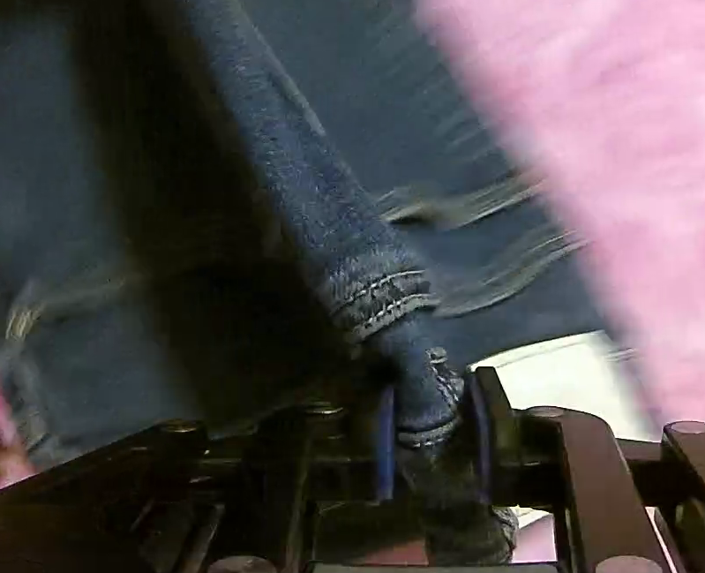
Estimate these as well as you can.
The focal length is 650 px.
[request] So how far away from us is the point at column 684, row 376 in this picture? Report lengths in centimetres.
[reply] 28.9 centimetres
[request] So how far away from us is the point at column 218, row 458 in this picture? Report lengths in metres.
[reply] 0.087 metres
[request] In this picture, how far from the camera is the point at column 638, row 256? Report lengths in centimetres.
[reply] 30.8 centimetres
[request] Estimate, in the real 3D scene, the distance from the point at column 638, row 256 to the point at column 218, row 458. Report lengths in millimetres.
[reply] 276 millimetres
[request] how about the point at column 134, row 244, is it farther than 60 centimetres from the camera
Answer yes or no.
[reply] no
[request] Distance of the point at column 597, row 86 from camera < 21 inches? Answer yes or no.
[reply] yes
